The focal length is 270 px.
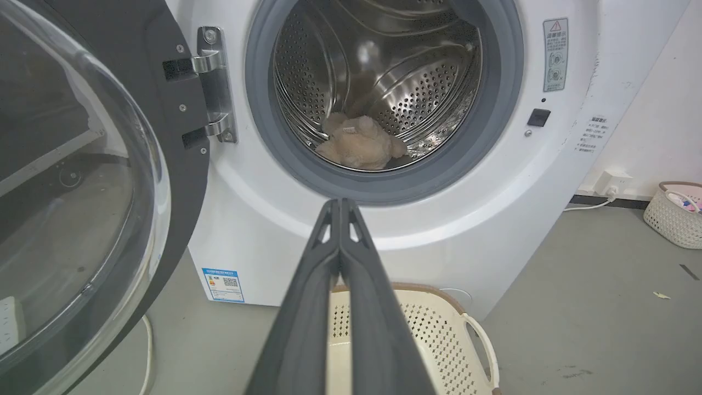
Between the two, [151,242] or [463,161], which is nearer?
[151,242]

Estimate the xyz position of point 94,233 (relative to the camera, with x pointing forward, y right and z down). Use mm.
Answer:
(251, -244, 42)

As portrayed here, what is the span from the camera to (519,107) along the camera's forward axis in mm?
333

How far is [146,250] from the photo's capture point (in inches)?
8.83

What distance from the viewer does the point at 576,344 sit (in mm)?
580

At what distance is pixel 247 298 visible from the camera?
55.9 cm

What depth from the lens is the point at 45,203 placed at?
0.214 meters

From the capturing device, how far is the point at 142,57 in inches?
8.95

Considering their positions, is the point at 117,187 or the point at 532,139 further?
the point at 532,139

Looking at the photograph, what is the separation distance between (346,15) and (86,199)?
58.1 centimetres

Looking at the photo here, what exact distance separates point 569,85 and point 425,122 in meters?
0.426

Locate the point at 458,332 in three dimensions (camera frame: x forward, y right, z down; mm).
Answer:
(466, 198, 251)

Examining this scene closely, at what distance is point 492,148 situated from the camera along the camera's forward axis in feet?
1.213

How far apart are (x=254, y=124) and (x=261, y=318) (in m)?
0.430

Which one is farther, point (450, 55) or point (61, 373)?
point (450, 55)

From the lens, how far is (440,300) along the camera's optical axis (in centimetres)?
49.6

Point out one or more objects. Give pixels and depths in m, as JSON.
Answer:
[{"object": "drum", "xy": [422, 93], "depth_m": 0.696}]

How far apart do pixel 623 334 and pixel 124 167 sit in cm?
101.3
